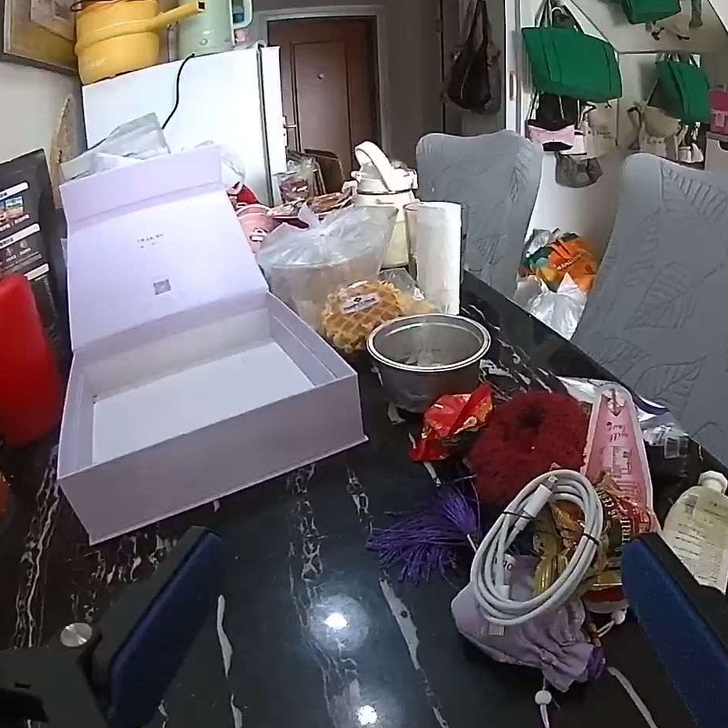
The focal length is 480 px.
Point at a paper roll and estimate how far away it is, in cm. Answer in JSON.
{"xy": [431, 222], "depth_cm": 49.5}
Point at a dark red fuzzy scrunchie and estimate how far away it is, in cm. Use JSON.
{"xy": [535, 432], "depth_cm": 29.2}
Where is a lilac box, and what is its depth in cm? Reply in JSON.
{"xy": [202, 390], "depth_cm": 41.8}
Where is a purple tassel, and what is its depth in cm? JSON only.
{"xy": [427, 538], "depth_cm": 27.6}
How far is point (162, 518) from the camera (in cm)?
28.5
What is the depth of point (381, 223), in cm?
51.8
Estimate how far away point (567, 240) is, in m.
2.120
